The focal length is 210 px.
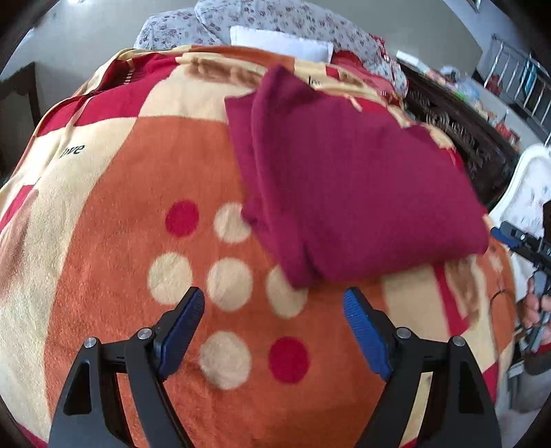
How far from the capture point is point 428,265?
187 mm

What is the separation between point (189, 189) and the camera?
167 mm

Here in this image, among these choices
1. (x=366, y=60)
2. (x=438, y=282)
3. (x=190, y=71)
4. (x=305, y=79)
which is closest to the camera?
(x=438, y=282)

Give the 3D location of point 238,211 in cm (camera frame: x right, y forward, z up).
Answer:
(-3.0, 17.3, 1.7)

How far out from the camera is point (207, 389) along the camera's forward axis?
0.095 metres

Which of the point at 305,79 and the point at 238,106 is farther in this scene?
the point at 305,79

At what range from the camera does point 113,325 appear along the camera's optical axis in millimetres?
95

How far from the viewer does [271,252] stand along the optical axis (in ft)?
0.514

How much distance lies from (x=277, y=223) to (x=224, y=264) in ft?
0.156

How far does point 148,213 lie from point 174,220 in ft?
0.072

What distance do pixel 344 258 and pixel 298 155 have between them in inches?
3.63

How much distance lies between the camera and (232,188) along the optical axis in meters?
0.182

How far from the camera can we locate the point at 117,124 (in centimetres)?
16.9

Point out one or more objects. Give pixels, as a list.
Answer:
- dark carved headboard [458, 128]
- maroon garment [348, 179]

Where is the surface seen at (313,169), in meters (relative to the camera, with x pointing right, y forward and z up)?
(0.033, 0.169, 0.052)

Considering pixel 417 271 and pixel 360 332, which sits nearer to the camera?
pixel 360 332

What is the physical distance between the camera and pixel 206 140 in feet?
0.630

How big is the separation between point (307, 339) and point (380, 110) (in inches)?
19.07
